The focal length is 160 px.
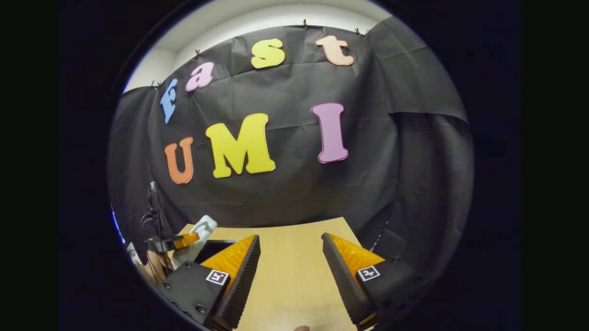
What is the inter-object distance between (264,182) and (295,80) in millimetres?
609

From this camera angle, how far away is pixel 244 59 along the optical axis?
616 millimetres

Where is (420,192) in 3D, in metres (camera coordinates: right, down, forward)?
(0.727, 0.167, 0.632)

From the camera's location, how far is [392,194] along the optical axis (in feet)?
2.574

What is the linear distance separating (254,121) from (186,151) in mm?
477

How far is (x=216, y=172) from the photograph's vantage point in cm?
72.6

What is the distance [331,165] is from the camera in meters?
0.722

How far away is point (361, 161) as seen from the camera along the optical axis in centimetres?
73.6

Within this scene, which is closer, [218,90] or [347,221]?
[218,90]

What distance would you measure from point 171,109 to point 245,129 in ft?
2.094

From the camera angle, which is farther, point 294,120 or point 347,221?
point 347,221

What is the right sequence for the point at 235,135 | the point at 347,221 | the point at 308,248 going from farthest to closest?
the point at 347,221, the point at 235,135, the point at 308,248

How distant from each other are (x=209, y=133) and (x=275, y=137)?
356 millimetres

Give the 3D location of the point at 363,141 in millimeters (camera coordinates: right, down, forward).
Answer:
(356, -142, 720)

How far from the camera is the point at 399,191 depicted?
0.787m

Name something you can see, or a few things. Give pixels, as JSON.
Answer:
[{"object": "suitcase lid", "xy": [205, 225]}]

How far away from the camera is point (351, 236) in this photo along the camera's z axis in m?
0.629

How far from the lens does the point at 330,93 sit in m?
0.658
